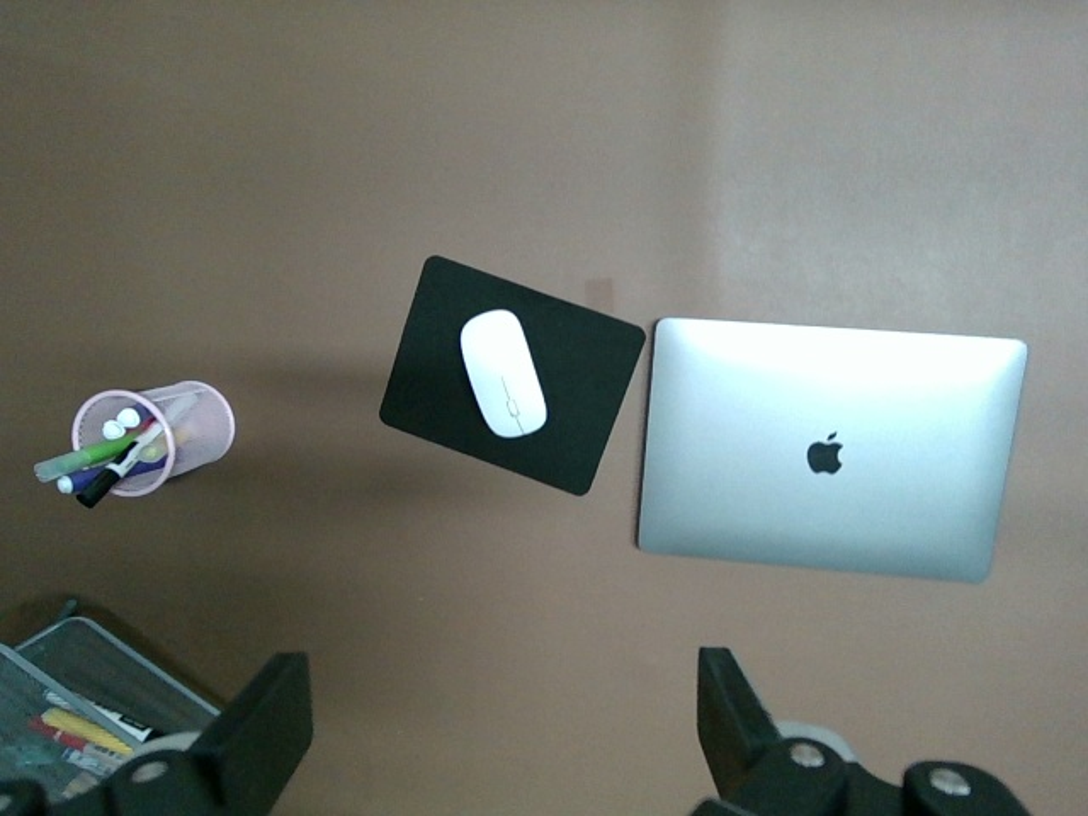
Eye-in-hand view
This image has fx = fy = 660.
> Would you say the laptop is wider than 100 mm?
yes
> Could you tell me how long the laptop is in the real world, in mm? No need to be exact.
303 mm
